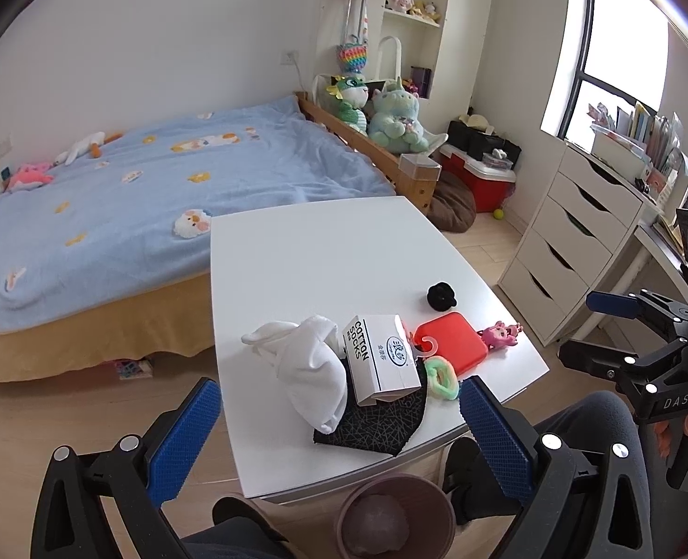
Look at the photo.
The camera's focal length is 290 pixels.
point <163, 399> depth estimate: 63 cm
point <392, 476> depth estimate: 40 cm
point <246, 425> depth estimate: 20 cm
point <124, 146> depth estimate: 94 cm
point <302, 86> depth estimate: 121 cm
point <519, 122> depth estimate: 128 cm
